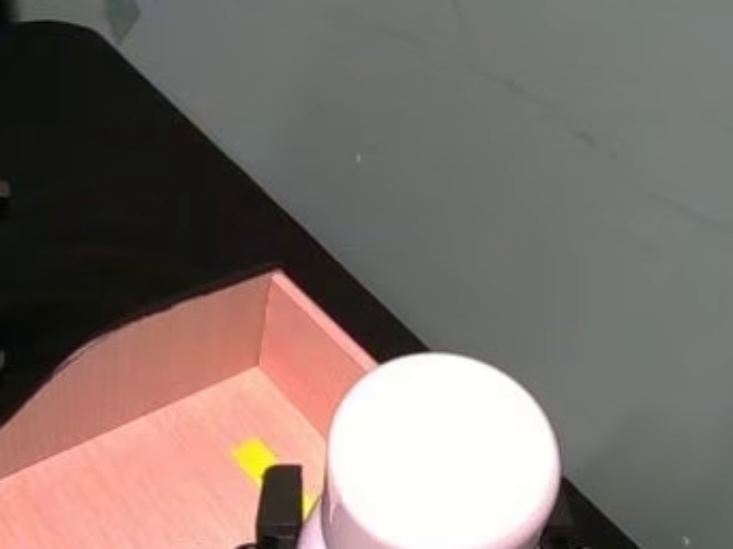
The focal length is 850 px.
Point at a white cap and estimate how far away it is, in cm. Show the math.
Position in the image: (442, 475)
Opposite edges: (329, 453), (542, 524)
Size in pixels = sqrt((542 - 329)^2 + (524 - 453)^2) = 225 px
True size: about 3.1 cm
Distance = focal length * true size / size in pixels = 850 * 3.1 / 225 = 11.7 cm
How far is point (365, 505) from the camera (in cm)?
11.4
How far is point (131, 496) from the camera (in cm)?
31.3
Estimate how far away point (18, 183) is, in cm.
59.9
